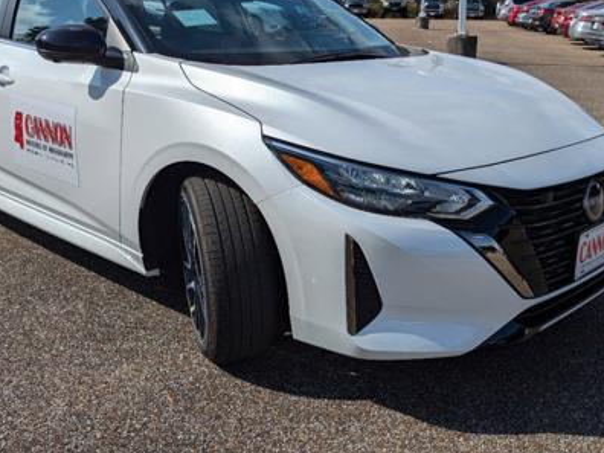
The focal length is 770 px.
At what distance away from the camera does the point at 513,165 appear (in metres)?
2.58

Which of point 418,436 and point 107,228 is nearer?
point 418,436

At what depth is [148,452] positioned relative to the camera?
2.49 m

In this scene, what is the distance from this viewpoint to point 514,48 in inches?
850

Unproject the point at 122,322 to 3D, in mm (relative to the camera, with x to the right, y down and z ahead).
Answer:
(-779, 416, 3361)

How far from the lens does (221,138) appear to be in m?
2.66

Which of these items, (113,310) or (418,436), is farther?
(113,310)

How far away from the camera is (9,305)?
3.53m

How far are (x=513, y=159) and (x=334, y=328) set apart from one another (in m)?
0.83

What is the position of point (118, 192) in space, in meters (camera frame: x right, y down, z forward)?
(-0.75, -0.14, 3.11)

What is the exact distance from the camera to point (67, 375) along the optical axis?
116 inches

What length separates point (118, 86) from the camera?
10.0 feet

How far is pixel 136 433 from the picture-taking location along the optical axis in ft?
8.49

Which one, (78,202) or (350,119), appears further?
(78,202)

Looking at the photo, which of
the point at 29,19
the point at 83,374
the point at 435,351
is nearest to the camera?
the point at 435,351

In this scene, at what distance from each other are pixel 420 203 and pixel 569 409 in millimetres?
969

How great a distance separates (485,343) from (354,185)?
2.19 ft

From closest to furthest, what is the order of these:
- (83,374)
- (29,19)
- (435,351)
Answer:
(435,351), (83,374), (29,19)

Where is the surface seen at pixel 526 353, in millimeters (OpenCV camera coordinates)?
(903, 507, 3144)

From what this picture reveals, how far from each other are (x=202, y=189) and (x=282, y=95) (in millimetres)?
446

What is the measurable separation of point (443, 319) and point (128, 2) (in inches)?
74.6

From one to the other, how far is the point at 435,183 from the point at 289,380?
0.99 m

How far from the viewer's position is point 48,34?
3.01m
